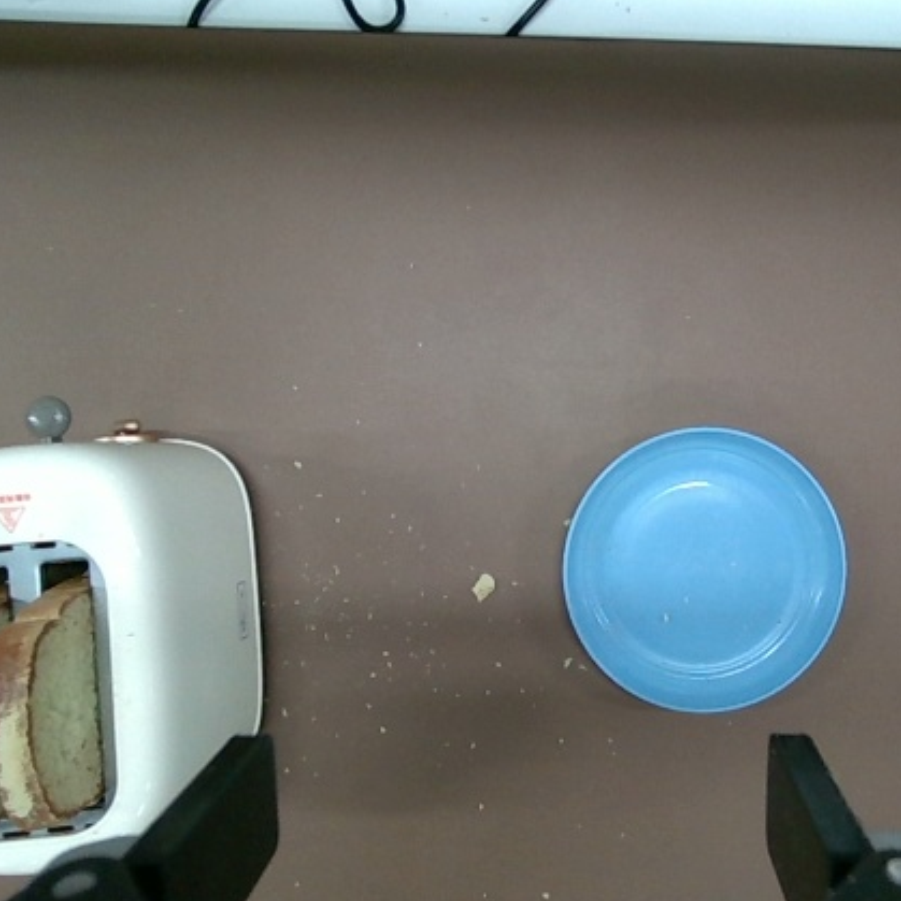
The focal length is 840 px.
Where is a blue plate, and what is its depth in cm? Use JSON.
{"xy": [706, 555], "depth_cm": 59.5}
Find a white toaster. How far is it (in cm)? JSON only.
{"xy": [136, 508], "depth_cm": 43.6}
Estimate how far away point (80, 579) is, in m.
0.434
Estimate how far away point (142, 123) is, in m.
0.591
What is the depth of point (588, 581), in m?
0.586
